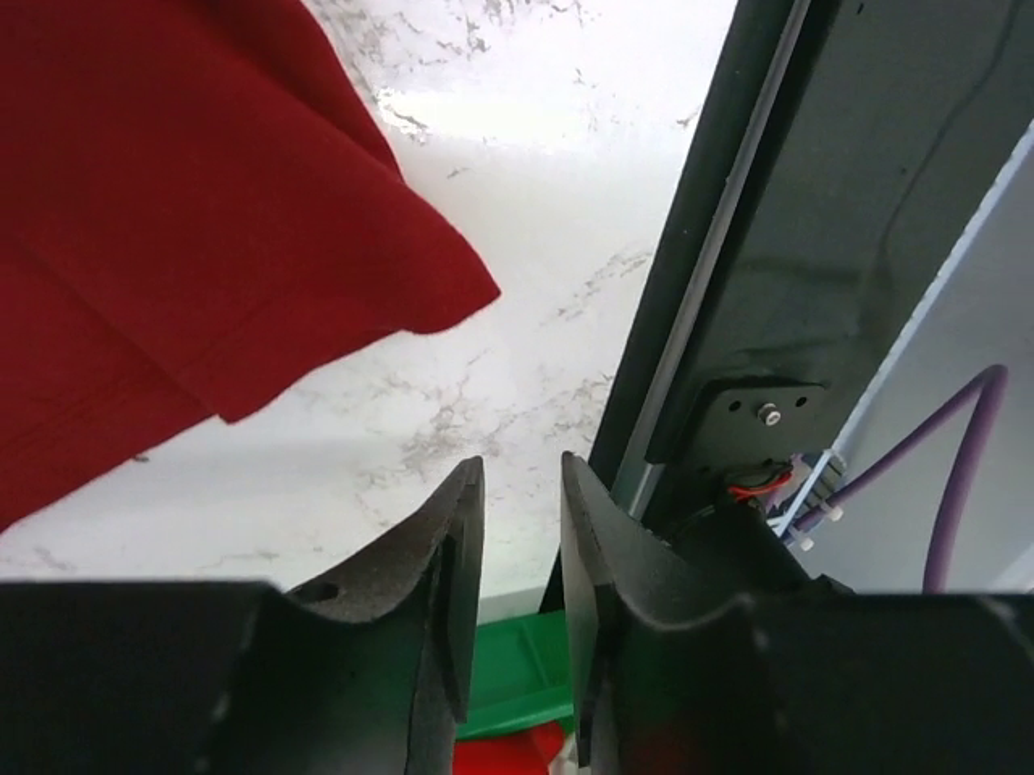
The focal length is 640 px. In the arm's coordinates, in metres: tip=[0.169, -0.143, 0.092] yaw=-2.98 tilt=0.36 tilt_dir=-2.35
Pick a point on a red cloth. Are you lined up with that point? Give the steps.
Red cloth: at (217, 233)
Spot straight below the gripper: (445, 292)
Offset right in the image: about -0.062 m
Offset up in the image: about 0.034 m
Image right, in the arm's axes = (cos(yaw), sin(yaw)) = (cos(-2.98), sin(-2.98)) = (-0.987, -0.161)
Image up, in the arm's axes = (-sin(yaw), cos(yaw)) = (0.161, -0.987)
Move = offset right * image right + offset up * image up = -0.062 * (-0.987, -0.161) + 0.034 * (0.161, -0.987) = (0.067, -0.024) m
New position = tip + move = (0.169, -0.143) + (0.067, -0.024) = (0.236, -0.167) m
Distance to move = sqrt(0.067^2 + (-0.024)^2) = 0.071 m
Lined up (within 0.02 m)? 0.071 >= 0.02, so no
